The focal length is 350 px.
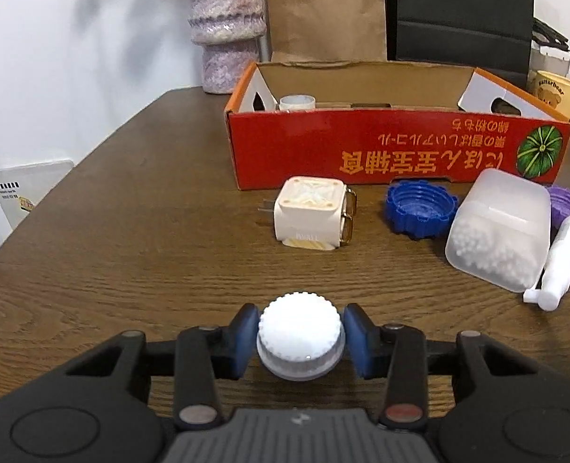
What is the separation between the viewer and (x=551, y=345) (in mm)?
152

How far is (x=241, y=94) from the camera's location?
31.2cm

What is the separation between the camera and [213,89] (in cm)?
57.6

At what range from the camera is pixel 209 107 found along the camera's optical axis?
51.7 cm

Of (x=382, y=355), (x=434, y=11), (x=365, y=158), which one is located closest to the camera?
(x=382, y=355)

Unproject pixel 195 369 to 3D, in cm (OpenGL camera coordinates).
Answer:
(-2.2, -3.3, -7.8)

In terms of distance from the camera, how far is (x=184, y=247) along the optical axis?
24.6 centimetres

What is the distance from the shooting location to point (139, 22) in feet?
1.97

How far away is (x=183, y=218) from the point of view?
276 mm

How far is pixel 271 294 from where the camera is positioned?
0.21m

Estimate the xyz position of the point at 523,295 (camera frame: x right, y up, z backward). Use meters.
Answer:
(0.145, -0.040, -0.177)

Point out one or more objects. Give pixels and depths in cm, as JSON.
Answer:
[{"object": "small white ridged-lid jar", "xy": [301, 340], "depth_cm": 13.5}, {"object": "cream plug adapter", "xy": [310, 213], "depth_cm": 21.8}, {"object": "red cardboard box", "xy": [399, 147], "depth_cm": 27.2}, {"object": "blue lid", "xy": [420, 208], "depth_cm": 23.9}, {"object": "translucent tub", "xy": [498, 234], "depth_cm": 17.9}]

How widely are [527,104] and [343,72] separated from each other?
0.25 metres

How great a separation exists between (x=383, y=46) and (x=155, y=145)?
1.348 feet

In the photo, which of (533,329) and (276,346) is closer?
(276,346)

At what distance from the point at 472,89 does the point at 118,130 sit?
0.53 m

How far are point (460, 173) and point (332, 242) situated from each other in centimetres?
15.4

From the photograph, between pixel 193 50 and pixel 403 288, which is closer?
pixel 403 288
